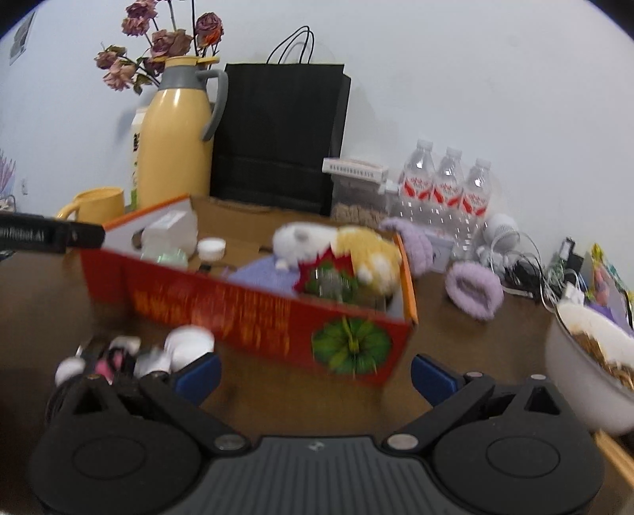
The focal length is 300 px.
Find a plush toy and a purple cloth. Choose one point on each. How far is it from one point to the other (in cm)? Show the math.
Plush toy: at (300, 242), depth ~ 28.9 cm
Purple cloth: at (419, 251), depth ~ 41.4 cm
Gap in the image plane ~ 16.6 cm
Depth gap = 41.4 - 28.9 = 12.5 cm
Distance = sqrt(gap in the image plane**2 + depth gap**2) = sqrt(16.6**2 + 12.5**2) = 20.8 cm
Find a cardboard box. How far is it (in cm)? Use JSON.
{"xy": [260, 322], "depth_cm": 22.0}
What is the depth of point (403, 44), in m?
0.443
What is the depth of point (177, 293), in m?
0.223
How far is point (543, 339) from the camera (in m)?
0.345
